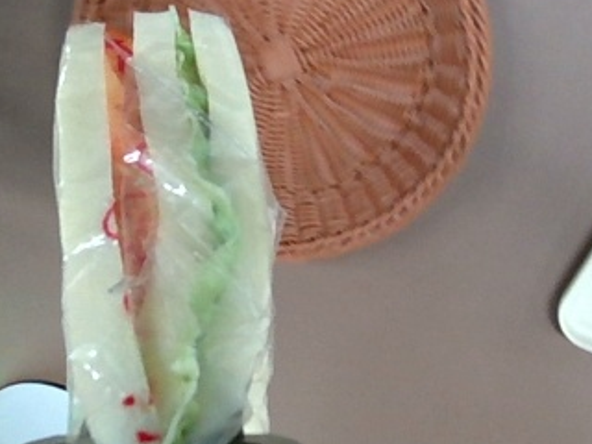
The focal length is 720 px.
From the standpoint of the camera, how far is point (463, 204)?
1.911 feet

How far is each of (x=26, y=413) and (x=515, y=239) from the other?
1.586ft

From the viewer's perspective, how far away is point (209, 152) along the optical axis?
144 mm

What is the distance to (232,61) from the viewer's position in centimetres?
15.4

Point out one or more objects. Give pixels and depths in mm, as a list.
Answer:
- sandwich [163,245]: 137 mm

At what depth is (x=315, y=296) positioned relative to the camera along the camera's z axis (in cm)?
63.2

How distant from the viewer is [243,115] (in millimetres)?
149

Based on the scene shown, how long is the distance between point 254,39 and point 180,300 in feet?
1.376

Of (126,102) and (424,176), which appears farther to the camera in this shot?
(424,176)

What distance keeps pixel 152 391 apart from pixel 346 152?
0.438 m

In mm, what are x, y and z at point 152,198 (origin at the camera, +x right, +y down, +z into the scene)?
(-28, -5, 140)

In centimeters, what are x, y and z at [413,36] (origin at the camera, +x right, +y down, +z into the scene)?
(8.5, -13.5, 51.6)

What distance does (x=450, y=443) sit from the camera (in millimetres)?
682

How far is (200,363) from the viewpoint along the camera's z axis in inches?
5.27

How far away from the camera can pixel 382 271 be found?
0.615 meters

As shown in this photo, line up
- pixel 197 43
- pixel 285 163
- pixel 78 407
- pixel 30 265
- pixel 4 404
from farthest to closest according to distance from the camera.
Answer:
pixel 4 404, pixel 30 265, pixel 285 163, pixel 197 43, pixel 78 407

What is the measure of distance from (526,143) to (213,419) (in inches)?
18.69

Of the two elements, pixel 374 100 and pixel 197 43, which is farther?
pixel 374 100
